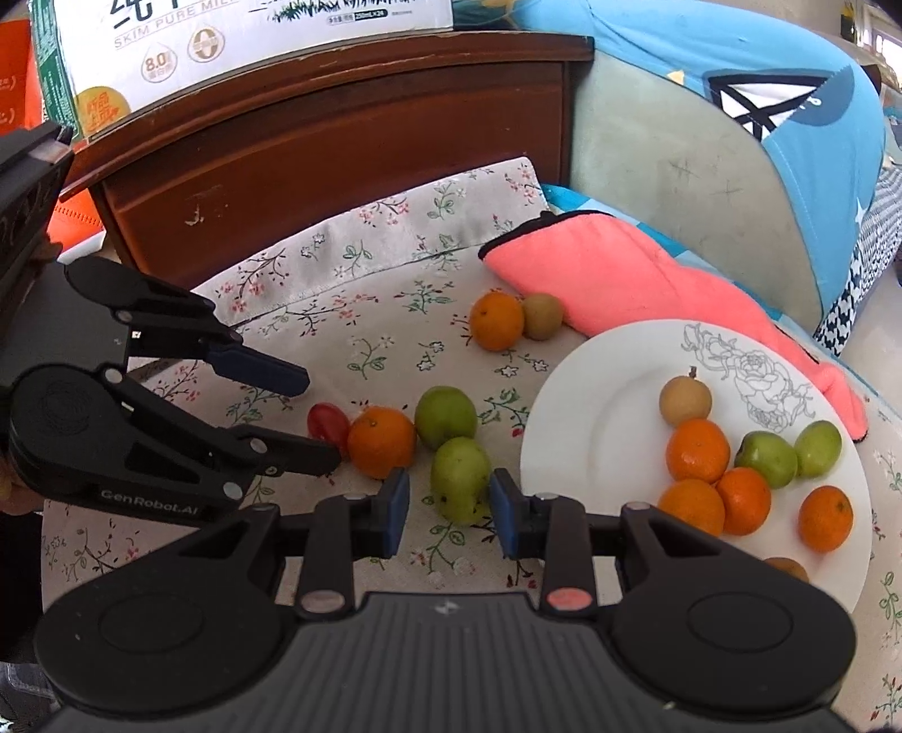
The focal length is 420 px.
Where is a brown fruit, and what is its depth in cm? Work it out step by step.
Pixel: (543, 311)
Endpoints: (542, 293), (545, 340)
Size in the image = sqrt((545 - 542)^2 + (340 - 293)^2) = 47 px
Physical size ≈ 2.8 cm
Depth = focal length * physical size / size in the image = 420 * 2.8 / 47 = 25.0 cm
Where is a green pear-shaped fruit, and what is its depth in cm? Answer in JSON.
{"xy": [768, 454], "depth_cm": 14.8}
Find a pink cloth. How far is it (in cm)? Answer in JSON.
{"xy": [609, 273], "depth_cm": 25.3}
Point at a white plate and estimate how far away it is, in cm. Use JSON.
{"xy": [596, 436], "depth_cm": 19.0}
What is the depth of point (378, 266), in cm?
32.5
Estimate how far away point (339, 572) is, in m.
0.064
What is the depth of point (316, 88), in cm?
24.0
